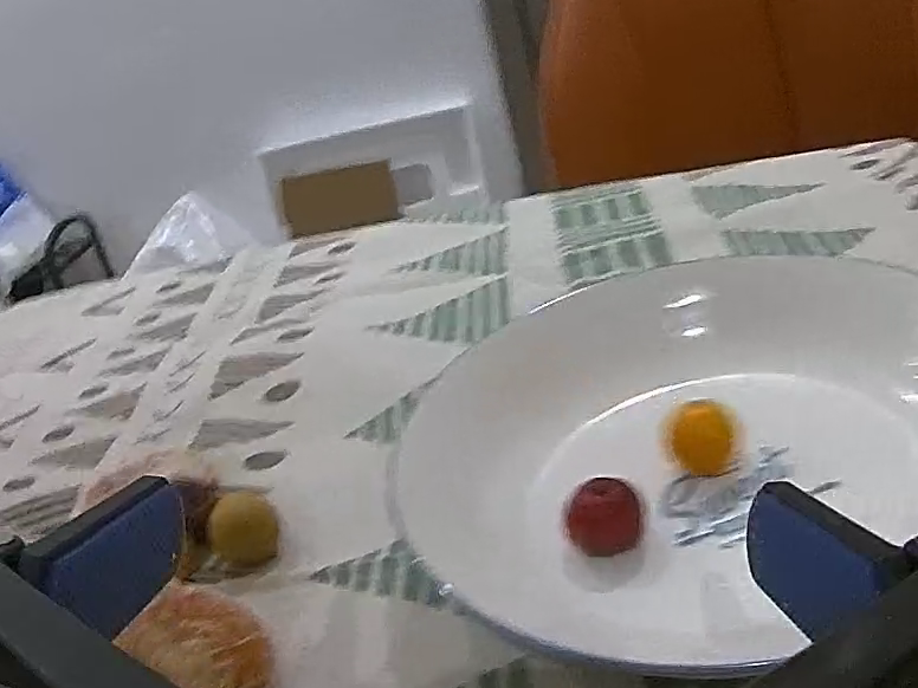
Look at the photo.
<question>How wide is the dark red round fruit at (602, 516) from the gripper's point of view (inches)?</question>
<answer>I'd estimate 0.9 in.</answer>
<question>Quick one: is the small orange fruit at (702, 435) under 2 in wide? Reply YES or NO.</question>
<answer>YES</answer>
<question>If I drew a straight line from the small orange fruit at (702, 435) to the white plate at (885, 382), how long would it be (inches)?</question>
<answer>Somewhere around 2.8 in.</answer>
